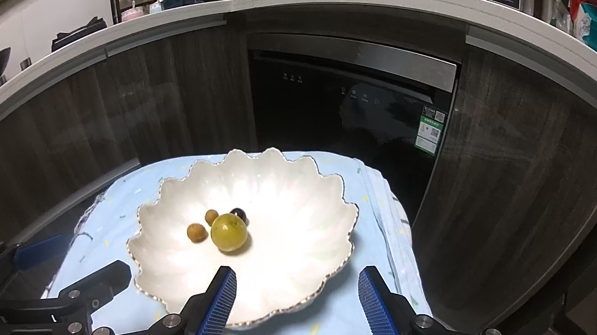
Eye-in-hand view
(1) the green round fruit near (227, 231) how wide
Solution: It measures about 4.6 cm.
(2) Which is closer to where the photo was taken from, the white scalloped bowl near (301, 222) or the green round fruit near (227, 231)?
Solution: The green round fruit is nearer the lens.
